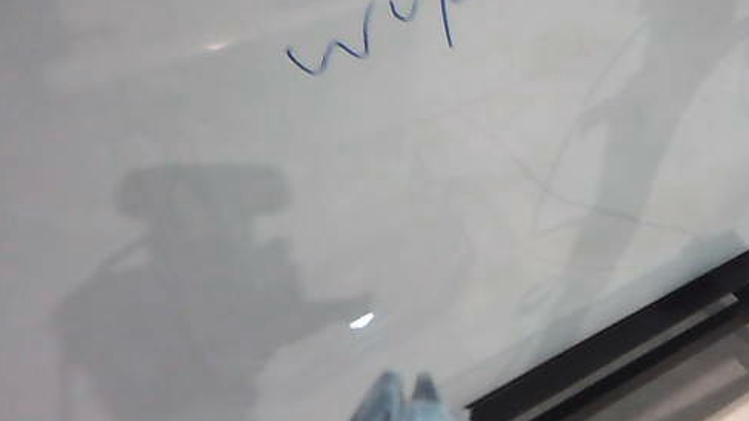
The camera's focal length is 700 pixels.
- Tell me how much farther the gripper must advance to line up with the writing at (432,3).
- Close to 340 mm.
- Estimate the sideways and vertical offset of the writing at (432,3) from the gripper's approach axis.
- Shift 19 mm to the left and 64 mm down.
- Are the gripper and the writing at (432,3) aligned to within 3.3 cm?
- nope
